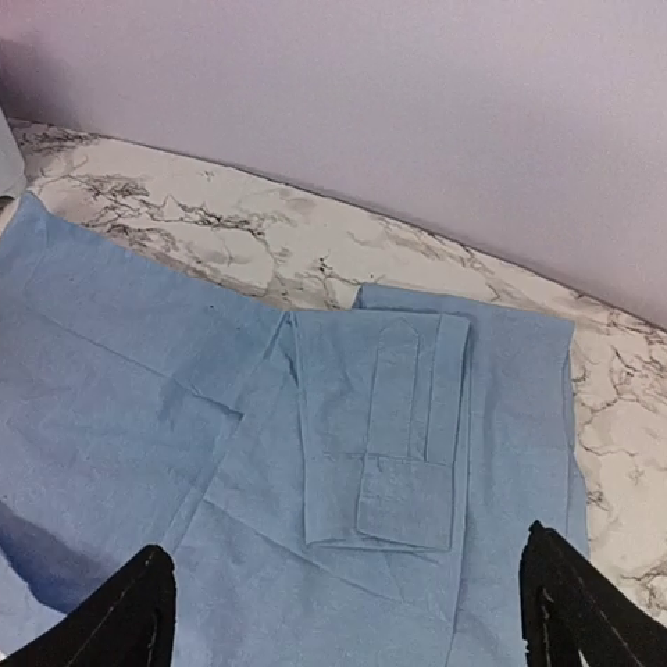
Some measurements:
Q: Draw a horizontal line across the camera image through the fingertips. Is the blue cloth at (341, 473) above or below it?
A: Above.
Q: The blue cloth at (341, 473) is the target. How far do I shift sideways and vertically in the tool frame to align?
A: Right 4 mm and down 144 mm.
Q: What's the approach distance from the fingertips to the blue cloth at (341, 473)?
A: 187 mm.
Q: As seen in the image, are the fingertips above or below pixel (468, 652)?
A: Above.
